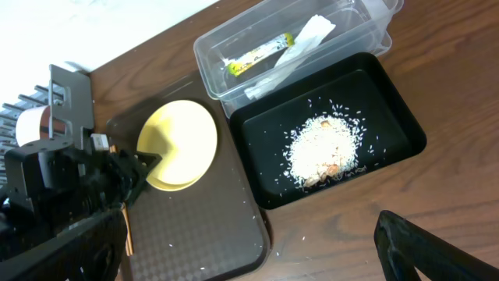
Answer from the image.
### Camera view: the brown tray at (201, 241) left or right of the gripper?
left

### how far do I still have to push forward to be even with the brown tray at (201, 241)
(Unit: centimetres)
approx. 26.9 cm

### Is the gripper going to be short of the black tray at (352, 83) even after moving 59 cm in the direction it points? True or false?
false

### Is the black tray at (352, 83) to the gripper's left or to its right?
right

